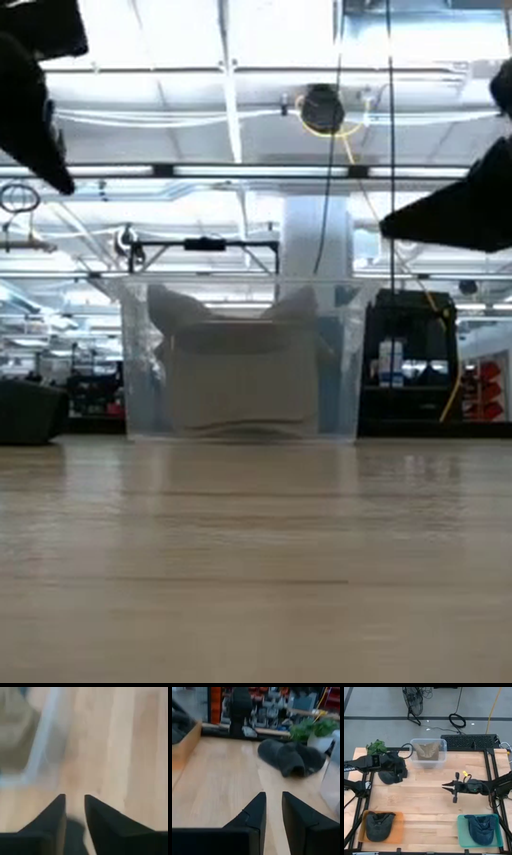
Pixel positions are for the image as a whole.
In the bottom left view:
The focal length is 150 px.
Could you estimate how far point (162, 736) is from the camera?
33.5cm

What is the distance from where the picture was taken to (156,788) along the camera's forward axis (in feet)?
0.992

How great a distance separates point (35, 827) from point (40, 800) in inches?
11.12

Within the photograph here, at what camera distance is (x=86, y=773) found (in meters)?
0.332

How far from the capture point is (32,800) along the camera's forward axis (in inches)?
12.97

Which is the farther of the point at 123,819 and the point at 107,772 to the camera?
the point at 107,772

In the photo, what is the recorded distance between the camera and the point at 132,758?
0.329 meters

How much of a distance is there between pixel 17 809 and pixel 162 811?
29.2 cm

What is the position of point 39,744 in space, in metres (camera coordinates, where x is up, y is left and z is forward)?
(0.036, 0.060, 0.198)

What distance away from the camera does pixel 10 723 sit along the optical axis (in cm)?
27.8

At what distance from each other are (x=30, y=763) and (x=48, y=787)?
15.5 centimetres

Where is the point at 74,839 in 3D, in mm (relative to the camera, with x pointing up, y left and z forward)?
(-131, 18, 288)

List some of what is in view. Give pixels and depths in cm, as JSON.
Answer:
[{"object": "bin", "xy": [34, 757], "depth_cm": 19.0}]

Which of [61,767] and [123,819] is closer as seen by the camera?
[123,819]

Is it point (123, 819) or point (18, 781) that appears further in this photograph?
point (18, 781)

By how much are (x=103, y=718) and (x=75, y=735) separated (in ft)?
0.250

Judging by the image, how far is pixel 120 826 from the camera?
64mm

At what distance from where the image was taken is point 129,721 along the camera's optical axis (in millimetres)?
359
